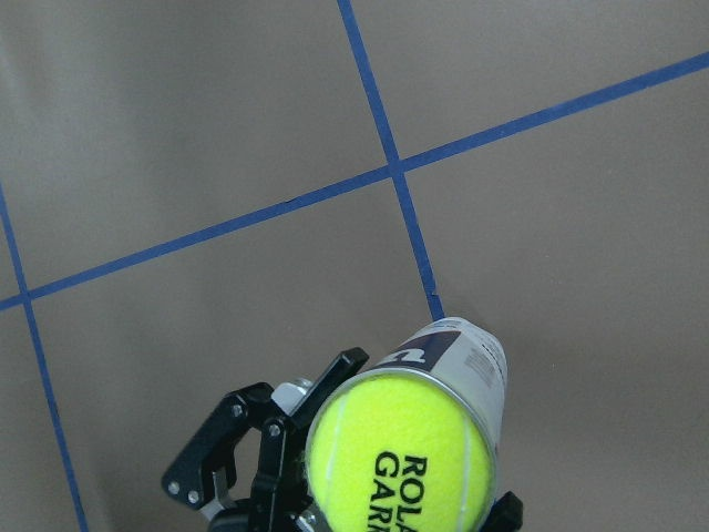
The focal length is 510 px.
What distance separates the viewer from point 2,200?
520 millimetres

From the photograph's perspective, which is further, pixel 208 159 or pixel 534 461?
pixel 208 159

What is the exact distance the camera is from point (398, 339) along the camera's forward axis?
16.21 inches

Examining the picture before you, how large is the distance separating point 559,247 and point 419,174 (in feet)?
0.389

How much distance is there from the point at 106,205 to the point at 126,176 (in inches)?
1.39

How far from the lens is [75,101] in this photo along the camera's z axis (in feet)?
1.605

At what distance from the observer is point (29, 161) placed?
0.508 metres

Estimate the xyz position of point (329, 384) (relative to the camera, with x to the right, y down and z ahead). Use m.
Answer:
(-0.011, 0.051, 0.219)

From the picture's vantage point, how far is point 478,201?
389 mm

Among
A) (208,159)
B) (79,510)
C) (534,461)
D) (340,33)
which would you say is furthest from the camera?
(79,510)

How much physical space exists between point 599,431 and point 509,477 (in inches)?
2.99

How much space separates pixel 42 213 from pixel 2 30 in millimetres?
190

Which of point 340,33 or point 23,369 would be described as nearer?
point 340,33

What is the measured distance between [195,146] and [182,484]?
1.056 ft

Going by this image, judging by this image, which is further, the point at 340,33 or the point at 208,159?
the point at 208,159

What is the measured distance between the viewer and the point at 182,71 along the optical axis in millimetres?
455

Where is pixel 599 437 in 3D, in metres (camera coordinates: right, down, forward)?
(0.179, 0.127, 0.373)

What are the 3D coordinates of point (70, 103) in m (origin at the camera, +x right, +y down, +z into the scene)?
(-0.274, -0.155, 0.491)

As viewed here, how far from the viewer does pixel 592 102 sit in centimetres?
36.4

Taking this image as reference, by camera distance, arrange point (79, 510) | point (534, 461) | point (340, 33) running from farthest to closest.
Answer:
point (79, 510), point (340, 33), point (534, 461)

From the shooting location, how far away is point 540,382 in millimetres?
383

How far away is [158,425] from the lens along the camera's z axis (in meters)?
0.480

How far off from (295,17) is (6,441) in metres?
0.516
